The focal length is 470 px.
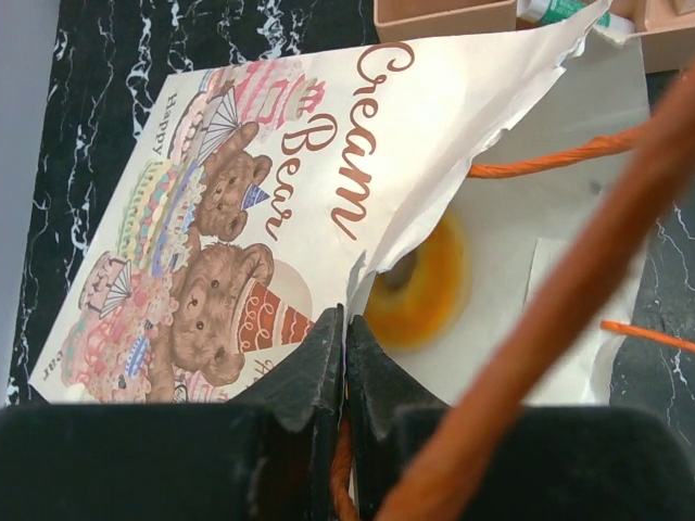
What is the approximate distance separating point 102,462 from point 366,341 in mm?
87

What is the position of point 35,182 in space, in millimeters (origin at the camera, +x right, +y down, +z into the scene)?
(-311, -77, 466)

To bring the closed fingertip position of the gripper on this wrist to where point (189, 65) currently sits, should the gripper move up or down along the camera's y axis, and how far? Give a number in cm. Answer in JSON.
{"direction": "up", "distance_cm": 20.5}

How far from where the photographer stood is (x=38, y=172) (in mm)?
464

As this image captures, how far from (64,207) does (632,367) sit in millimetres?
481

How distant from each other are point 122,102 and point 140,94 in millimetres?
21

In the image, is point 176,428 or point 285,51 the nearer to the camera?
point 176,428

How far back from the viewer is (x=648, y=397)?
0.889 ft

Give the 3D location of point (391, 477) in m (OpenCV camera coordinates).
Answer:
(0.003, 0.015, 0.032)

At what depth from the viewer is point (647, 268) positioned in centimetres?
28.9

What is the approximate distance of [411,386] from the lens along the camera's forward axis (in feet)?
0.284

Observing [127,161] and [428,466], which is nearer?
[428,466]

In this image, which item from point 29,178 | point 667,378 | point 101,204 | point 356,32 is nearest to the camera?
point 667,378

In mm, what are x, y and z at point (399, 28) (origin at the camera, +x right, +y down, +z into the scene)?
(32, -143, 290)

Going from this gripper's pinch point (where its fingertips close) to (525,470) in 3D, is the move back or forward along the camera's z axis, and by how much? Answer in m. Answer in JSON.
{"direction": "back", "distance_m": 0.118}

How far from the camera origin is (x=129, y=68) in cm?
46.6

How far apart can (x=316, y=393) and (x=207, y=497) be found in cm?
5.4

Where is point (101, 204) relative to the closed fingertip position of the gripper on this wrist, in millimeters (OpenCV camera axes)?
(-225, -71, 281)

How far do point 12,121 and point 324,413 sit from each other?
1.818 ft

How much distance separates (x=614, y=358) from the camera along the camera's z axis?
282mm

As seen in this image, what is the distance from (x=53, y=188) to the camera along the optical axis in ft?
1.482

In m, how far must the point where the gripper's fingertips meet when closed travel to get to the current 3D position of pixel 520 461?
0.119

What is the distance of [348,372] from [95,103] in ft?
1.570

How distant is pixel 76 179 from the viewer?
0.446 meters

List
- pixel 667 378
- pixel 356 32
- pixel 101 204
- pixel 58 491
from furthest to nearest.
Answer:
1. pixel 101 204
2. pixel 356 32
3. pixel 667 378
4. pixel 58 491

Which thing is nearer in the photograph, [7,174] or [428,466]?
[428,466]

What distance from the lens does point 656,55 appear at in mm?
304
